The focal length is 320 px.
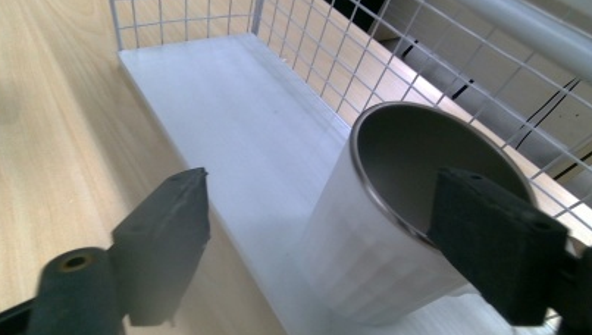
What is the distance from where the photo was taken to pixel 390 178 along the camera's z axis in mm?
188

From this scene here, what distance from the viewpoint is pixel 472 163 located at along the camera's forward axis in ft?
0.548

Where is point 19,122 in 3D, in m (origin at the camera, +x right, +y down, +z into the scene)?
(-0.211, -0.034, 0.239)

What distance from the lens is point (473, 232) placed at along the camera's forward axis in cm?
8.0

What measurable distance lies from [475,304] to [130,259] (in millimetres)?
224

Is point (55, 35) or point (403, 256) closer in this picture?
point (403, 256)

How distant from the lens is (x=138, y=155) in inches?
9.64

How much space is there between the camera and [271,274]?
19.3 centimetres

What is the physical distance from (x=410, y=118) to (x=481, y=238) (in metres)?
0.102

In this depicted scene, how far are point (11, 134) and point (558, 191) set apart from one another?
1.607ft

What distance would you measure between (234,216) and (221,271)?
0.035 metres

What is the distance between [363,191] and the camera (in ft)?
0.396

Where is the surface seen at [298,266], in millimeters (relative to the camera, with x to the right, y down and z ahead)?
(2, 62, 200)

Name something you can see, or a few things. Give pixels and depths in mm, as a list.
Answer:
- brushed-metal cylindrical cup (392, 228): 116 mm

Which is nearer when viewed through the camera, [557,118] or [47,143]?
[47,143]

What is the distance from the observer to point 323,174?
0.839ft

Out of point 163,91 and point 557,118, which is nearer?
point 163,91

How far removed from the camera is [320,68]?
37.4 cm
